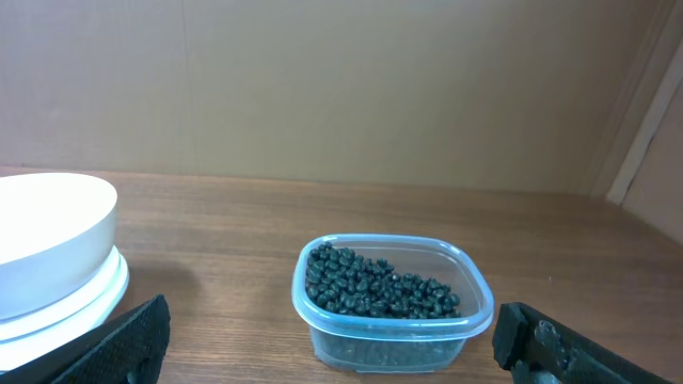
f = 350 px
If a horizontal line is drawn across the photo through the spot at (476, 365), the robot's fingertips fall above it.
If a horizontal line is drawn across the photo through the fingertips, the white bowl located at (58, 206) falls above it.
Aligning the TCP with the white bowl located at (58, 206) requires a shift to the left.
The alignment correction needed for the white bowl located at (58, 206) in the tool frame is 294 millimeters left and 92 millimeters down.
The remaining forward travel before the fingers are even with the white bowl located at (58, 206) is 245 millimeters.
